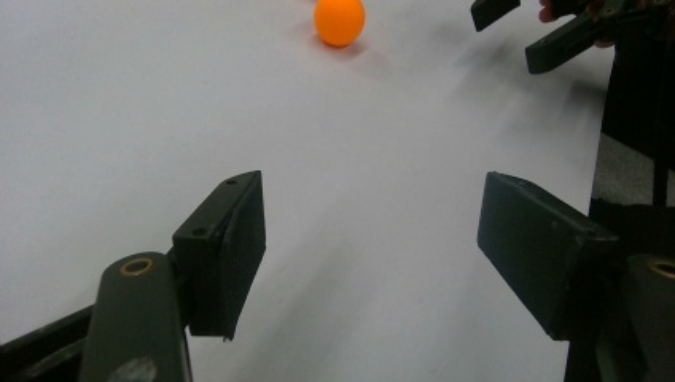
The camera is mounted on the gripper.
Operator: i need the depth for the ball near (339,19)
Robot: 0.256 m
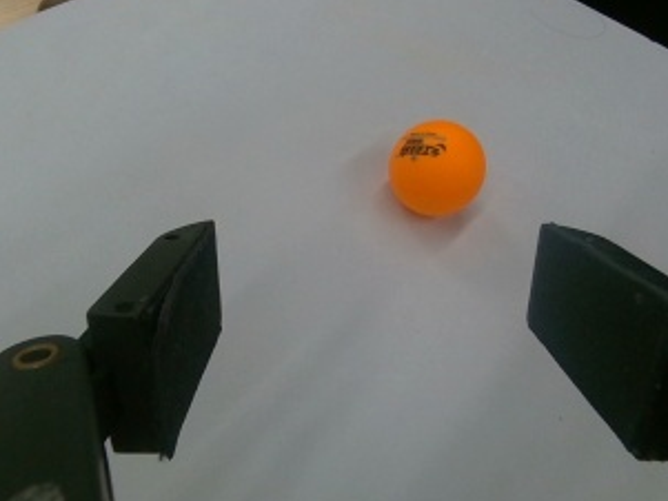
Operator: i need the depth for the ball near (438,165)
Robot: 0.188 m
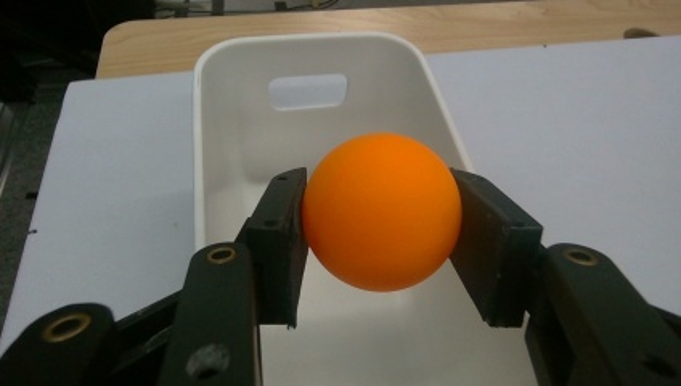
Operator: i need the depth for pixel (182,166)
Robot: 0.232 m
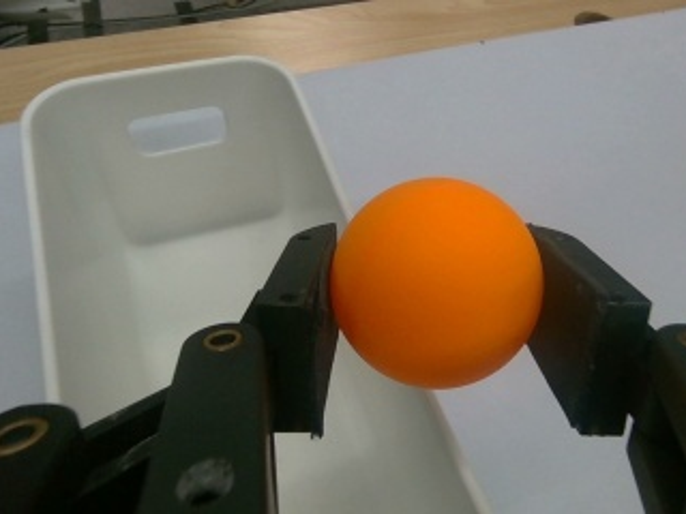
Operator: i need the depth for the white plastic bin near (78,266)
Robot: 0.179 m
